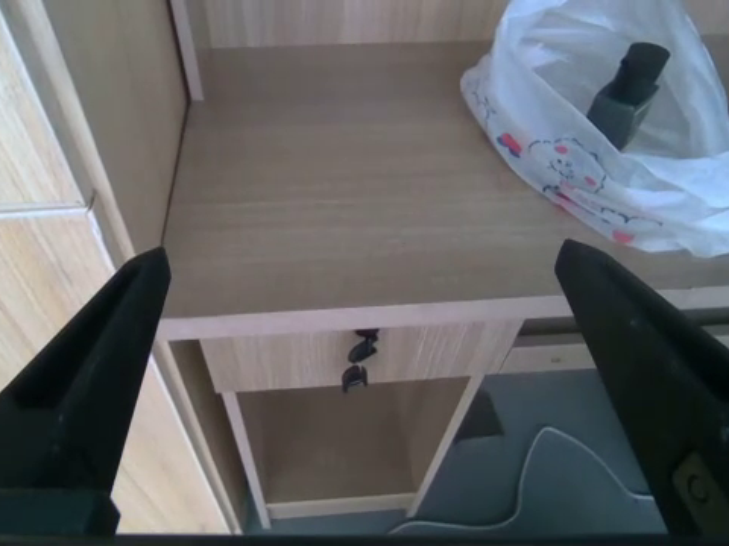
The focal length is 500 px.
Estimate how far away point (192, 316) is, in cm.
40.1
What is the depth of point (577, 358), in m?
0.53
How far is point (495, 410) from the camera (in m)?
1.12
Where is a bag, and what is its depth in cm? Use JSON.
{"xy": [670, 194], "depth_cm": 39.2}
